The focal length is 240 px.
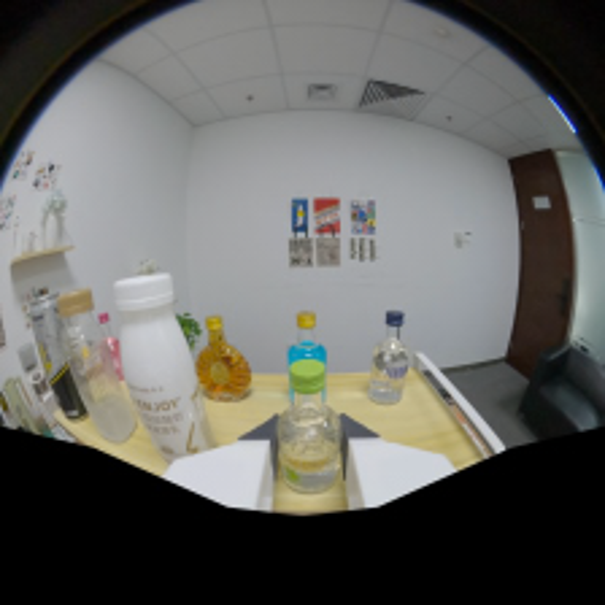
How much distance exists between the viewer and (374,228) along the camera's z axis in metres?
1.818

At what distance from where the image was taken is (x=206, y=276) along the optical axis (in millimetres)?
1933

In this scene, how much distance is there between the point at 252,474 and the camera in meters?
0.068

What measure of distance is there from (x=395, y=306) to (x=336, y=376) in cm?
182.9

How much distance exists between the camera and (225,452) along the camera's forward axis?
81 millimetres

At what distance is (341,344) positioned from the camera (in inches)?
80.28

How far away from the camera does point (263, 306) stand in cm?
198.1

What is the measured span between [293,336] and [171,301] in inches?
76.03

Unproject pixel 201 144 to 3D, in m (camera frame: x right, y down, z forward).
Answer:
(-0.946, -1.493, 1.667)

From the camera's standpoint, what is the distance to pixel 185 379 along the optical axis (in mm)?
126

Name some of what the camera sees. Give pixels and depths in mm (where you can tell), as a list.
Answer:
- dark chair (568, 384)
- yellow cap (306, 320): 218 mm
- dark blue cap (395, 320): 215 mm
- carton (68, 395)
- tall white bottle (155, 363): 110 mm
- green cap (306, 376): 116 mm

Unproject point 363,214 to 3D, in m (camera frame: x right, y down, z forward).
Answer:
(0.497, -0.735, 1.797)

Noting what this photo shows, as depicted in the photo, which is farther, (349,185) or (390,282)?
(390,282)

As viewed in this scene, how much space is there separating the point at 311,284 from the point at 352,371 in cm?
88.6

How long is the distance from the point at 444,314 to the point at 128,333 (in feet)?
7.710

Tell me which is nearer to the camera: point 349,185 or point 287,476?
point 287,476

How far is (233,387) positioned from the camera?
0.773ft

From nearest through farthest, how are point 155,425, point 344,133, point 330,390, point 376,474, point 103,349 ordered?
point 376,474 → point 155,425 → point 103,349 → point 330,390 → point 344,133
